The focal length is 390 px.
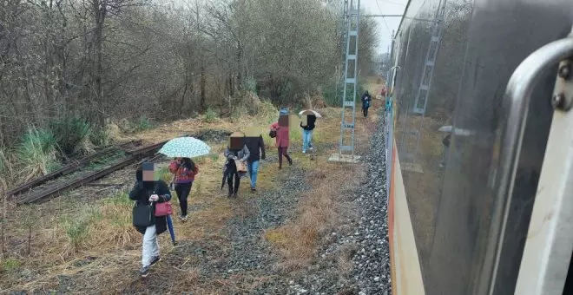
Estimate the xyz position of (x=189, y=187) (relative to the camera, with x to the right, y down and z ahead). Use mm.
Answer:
(-1587, 662, 6422)

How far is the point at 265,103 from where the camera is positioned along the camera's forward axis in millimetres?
20531

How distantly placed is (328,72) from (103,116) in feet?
47.5

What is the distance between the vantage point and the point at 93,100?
1310cm

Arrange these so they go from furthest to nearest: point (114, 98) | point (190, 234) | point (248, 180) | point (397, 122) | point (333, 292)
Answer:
point (114, 98) > point (248, 180) > point (190, 234) > point (397, 122) > point (333, 292)

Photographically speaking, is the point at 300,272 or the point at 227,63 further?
the point at 227,63

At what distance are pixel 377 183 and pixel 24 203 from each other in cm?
704

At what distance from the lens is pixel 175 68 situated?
18.8 m

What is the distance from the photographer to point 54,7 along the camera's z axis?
36.0 ft

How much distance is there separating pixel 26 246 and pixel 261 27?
56.9 feet

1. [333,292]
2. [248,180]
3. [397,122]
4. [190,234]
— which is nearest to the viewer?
[333,292]

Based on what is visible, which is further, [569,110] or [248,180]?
[248,180]

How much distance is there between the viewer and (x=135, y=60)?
14.7 m

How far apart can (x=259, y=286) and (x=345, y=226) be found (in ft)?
6.59

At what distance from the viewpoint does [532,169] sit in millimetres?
799

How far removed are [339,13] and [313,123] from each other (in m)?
17.6

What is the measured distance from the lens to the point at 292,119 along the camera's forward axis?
44.6 ft

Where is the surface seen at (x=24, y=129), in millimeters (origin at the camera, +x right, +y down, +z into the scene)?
(-6731, -458, 10070)

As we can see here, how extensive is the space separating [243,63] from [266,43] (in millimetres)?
1659

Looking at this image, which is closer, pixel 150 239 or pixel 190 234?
pixel 150 239

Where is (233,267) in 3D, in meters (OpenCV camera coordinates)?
(-0.70, 1.58, 5.13)

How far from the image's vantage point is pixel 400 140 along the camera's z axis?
3885 mm

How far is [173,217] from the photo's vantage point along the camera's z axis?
269 inches
